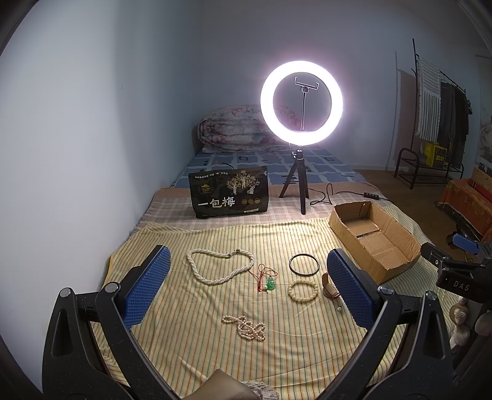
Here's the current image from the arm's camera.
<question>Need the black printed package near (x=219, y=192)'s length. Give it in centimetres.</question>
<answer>About 23.7 centimetres</answer>
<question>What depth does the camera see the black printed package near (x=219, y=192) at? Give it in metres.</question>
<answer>About 0.566 metres</answer>
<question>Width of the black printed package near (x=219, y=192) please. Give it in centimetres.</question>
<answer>About 14.4 centimetres</answer>
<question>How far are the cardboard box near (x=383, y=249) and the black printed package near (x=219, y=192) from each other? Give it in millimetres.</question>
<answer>About 509 millimetres</answer>
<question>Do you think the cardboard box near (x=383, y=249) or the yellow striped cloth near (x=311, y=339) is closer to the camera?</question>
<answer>The yellow striped cloth</answer>
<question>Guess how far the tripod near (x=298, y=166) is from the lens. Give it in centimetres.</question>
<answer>About 59.0 centimetres</answer>
